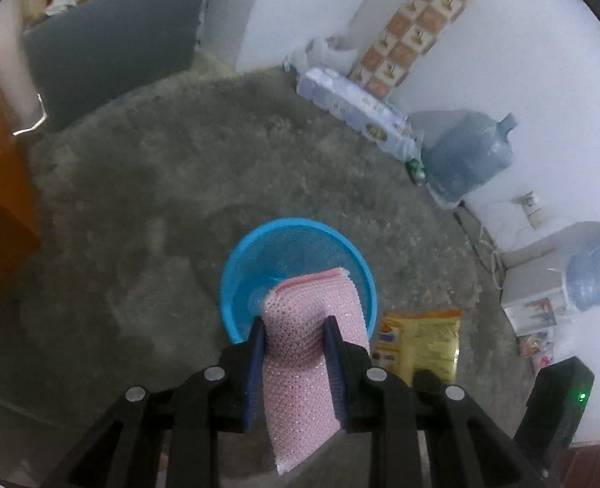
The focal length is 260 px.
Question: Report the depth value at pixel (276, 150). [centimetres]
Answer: ~74.8 centimetres.

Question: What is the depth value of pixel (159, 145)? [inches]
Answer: ~24.2 inches.

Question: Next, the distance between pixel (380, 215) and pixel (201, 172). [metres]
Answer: ~0.544 metres.

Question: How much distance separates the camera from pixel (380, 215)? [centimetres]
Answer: ~80.3 centimetres.

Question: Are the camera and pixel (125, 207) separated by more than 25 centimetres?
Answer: Yes.

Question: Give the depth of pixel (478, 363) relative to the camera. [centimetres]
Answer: ~76.1 centimetres.

